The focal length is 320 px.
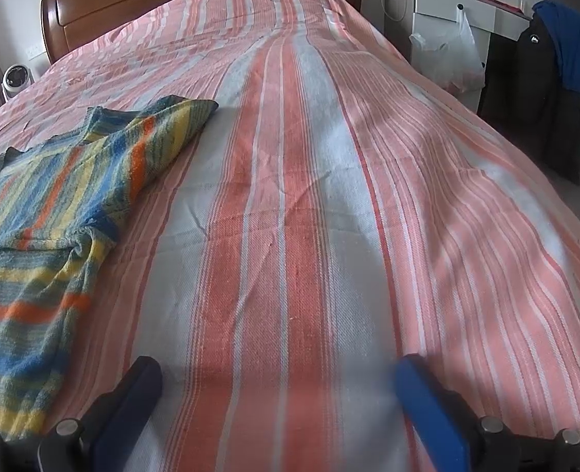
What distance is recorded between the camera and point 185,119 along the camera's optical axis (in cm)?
21.6

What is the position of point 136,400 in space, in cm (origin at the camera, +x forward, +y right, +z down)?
(7.3, -4.3, 4.5)

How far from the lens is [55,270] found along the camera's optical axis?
4.88 inches

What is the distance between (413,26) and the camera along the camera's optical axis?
3.559 ft

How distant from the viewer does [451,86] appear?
1.202 m

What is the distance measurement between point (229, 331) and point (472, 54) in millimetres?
1551

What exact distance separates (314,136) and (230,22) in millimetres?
1142

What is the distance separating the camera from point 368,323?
10.2 cm

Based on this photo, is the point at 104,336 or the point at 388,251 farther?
the point at 388,251

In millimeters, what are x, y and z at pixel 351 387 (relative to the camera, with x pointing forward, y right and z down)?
(85, 18, 44)

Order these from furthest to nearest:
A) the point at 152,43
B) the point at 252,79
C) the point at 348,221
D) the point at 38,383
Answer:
the point at 152,43 → the point at 252,79 → the point at 348,221 → the point at 38,383

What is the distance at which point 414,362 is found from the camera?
0.281ft

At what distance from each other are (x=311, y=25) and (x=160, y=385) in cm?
113.0

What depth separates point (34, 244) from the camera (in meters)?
0.139

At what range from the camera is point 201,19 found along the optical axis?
1033 millimetres

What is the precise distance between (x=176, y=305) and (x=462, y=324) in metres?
0.104

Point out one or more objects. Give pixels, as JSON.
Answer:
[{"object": "dark jacket", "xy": [556, 89]}, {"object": "clear plastic bag", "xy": [453, 53]}, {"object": "white nightstand", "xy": [442, 6]}]

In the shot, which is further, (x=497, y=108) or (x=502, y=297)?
(x=497, y=108)
